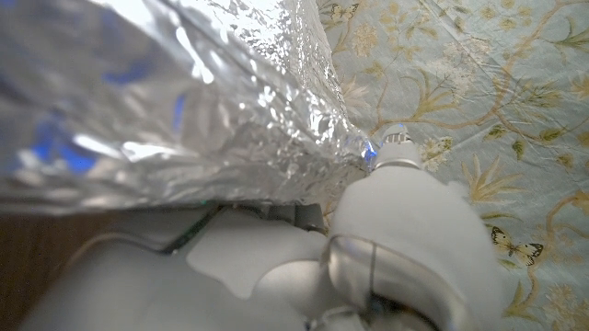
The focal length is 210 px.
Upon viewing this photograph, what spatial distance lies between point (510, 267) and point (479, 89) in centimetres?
35.0

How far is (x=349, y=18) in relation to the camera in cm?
59.8

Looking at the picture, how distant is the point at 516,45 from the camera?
45.6 centimetres

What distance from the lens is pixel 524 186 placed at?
1.379 feet

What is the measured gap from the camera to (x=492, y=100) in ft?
1.48

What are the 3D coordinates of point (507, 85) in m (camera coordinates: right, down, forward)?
(0.454, -0.174, 0.447)

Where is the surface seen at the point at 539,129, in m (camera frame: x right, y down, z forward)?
(0.494, -0.082, 0.421)

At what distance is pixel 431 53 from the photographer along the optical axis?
0.50 m

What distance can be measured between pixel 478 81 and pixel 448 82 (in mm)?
56

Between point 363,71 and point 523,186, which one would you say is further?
point 363,71

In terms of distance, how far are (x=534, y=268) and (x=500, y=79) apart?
14.37 inches

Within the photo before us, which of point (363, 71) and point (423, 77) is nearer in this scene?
point (423, 77)

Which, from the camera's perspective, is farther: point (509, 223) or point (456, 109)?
point (456, 109)

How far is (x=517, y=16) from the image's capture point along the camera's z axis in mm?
468

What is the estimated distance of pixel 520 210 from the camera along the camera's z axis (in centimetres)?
41.7

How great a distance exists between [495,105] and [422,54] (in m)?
0.19

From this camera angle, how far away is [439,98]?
0.49 metres
